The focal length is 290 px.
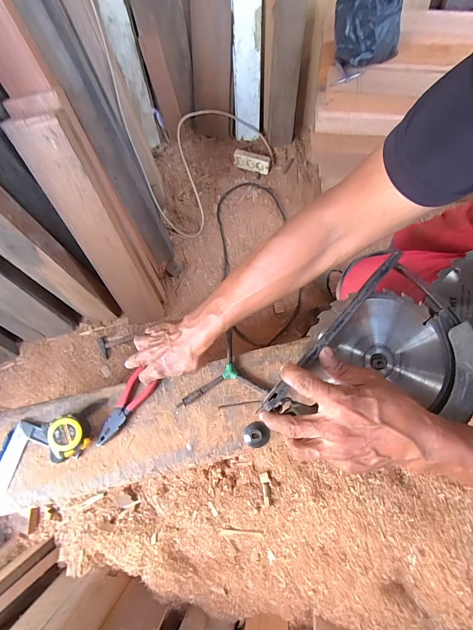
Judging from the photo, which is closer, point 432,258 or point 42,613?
point 432,258

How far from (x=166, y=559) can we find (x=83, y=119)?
1181 mm

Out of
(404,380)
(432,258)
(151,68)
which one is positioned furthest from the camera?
(151,68)

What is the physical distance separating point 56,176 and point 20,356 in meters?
0.76

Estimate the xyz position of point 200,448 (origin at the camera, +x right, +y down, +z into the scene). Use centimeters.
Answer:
(-6.0, 24.9, 51.5)

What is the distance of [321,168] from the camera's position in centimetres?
110.2

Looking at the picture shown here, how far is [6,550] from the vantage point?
0.95 meters

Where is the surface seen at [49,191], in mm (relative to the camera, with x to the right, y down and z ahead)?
(-483, -311, 860)

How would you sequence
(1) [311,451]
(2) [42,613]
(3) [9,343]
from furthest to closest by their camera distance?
(3) [9,343] > (2) [42,613] > (1) [311,451]

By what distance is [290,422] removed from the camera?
292 millimetres

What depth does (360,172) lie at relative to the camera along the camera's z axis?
0.907 ft

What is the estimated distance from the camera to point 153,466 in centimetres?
52.0

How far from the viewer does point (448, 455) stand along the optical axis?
0.25m

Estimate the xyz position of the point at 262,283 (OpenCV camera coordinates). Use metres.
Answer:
(0.035, -0.033, 0.355)

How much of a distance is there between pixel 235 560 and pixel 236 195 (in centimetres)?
130.2

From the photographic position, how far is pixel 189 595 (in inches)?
27.45

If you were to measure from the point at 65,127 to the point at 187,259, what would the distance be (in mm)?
551

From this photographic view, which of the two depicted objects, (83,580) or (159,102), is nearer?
(83,580)

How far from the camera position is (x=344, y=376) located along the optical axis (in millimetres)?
301

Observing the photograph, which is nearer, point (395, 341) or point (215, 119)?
point (395, 341)

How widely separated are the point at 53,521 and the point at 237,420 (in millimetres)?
865

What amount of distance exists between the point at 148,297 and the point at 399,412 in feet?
3.40

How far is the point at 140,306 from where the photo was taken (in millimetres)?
1172
